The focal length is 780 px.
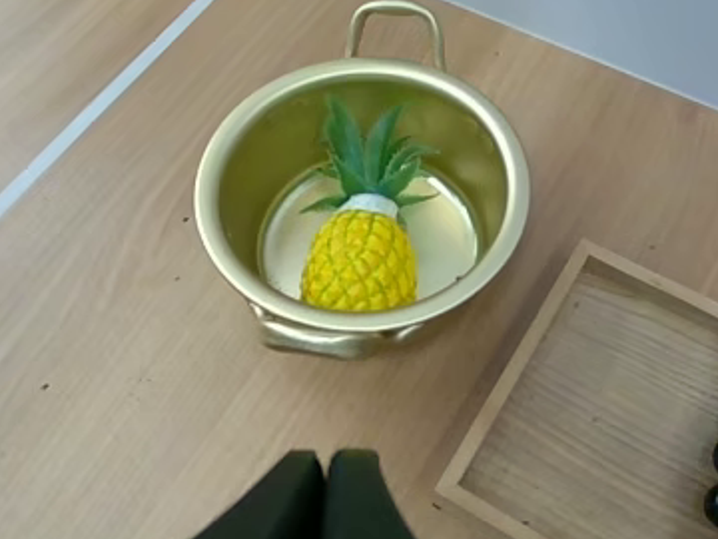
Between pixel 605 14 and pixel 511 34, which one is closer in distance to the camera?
pixel 605 14

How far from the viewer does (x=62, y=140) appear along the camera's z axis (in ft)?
1.677

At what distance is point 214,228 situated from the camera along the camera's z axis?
381 mm

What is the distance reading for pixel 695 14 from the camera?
44.0cm

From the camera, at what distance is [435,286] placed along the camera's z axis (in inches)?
16.91

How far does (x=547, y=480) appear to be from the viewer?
0.368 m

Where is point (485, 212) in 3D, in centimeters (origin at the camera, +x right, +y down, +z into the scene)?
(7.1, -3.2, 42.8)

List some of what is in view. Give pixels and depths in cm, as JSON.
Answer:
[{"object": "open pot", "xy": [242, 196], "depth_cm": 42.3}, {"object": "pineapple", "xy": [356, 252], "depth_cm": 38.2}]

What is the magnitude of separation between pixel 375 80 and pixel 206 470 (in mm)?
223

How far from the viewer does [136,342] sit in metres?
0.433

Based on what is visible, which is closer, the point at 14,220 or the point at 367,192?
the point at 367,192

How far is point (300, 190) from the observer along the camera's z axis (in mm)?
465

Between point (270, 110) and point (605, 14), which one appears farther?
point (605, 14)

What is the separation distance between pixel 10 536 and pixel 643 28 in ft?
1.484

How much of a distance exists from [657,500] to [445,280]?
6.22 inches

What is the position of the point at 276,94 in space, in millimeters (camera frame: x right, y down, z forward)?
(-44, -94, 423)

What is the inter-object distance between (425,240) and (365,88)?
0.299 feet

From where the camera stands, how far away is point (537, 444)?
0.377 meters
